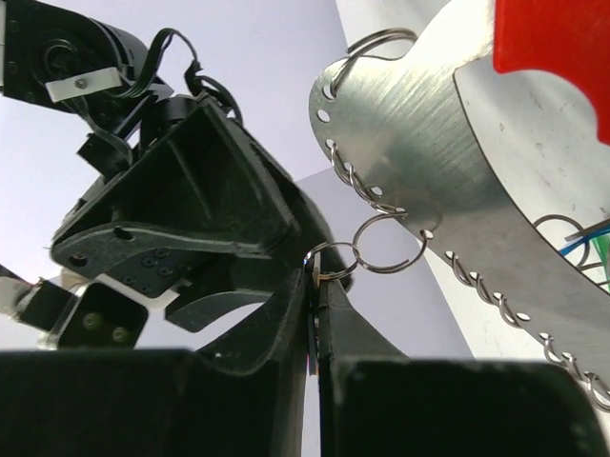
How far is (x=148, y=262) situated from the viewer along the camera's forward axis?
20.9cm

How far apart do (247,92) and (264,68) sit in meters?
0.058

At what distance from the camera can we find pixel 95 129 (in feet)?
0.842

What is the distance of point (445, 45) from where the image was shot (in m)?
0.090

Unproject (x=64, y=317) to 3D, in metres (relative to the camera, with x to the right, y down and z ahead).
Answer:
(-0.126, 0.047, 0.223)

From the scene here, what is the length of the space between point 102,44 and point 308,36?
1.811 ft

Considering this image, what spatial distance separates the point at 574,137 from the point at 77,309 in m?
0.251

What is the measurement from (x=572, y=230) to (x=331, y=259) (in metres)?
0.122

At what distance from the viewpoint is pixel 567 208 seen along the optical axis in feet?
0.605

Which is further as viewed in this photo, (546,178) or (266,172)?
(546,178)

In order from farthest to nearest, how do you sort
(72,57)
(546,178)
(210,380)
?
(72,57)
(546,178)
(210,380)

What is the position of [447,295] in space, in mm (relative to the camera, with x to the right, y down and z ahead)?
(238, 112, 671)

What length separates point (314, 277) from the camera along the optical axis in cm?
13.7

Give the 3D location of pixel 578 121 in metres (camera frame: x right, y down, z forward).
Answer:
(0.106, -0.042, 0.152)

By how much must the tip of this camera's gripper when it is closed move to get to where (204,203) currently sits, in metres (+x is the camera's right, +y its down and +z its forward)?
(-0.045, -0.029, 0.021)

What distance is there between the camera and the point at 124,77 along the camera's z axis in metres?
0.248

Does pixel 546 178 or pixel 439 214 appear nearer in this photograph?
pixel 439 214

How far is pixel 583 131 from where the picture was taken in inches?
5.95

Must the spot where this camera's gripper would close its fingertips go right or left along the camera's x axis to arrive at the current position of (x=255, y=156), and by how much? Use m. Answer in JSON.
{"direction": "left", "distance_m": 0.024}

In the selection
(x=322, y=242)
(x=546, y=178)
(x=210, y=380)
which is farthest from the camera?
(x=546, y=178)

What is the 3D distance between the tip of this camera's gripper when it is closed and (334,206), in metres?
0.761

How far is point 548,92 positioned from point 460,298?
1.403 ft

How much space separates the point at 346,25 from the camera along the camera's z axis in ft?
2.079

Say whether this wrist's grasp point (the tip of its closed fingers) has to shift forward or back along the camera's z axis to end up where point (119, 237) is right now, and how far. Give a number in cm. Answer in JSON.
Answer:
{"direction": "forward", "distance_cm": 3.2}

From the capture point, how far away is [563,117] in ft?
0.528

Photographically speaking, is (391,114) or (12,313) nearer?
(391,114)

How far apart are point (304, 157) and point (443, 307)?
449mm
